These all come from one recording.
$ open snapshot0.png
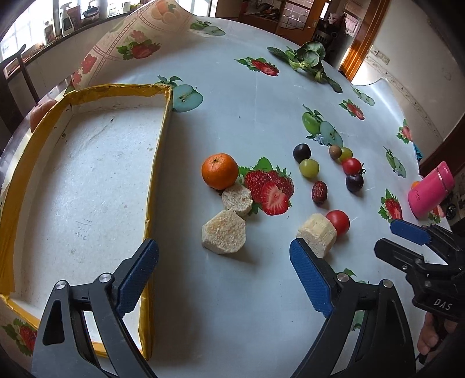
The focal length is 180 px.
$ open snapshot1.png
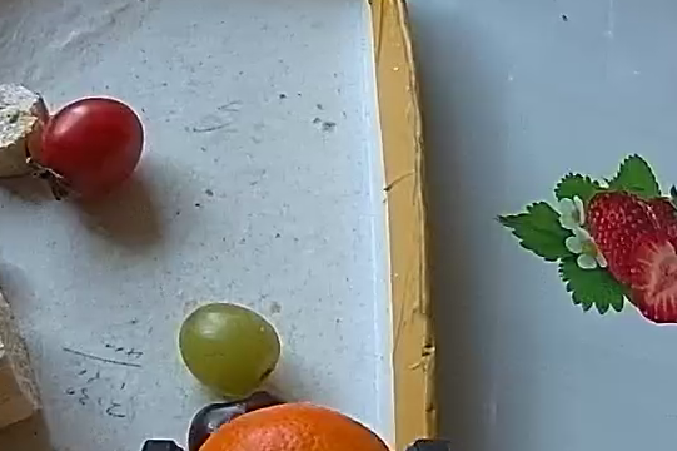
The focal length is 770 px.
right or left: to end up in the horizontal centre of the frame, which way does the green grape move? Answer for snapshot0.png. left
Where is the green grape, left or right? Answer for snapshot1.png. left
